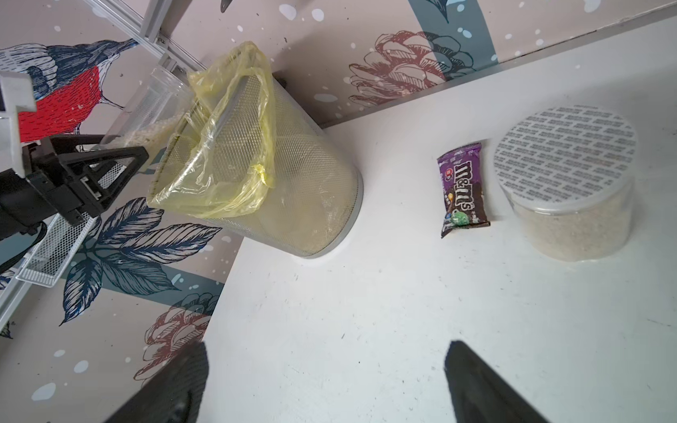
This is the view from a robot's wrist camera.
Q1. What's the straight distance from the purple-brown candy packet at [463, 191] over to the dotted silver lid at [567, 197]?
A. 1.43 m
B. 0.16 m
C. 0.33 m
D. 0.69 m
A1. B

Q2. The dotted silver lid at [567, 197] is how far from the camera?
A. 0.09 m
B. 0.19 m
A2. B

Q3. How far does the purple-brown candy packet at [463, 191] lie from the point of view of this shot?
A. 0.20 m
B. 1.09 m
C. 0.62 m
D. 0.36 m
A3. D

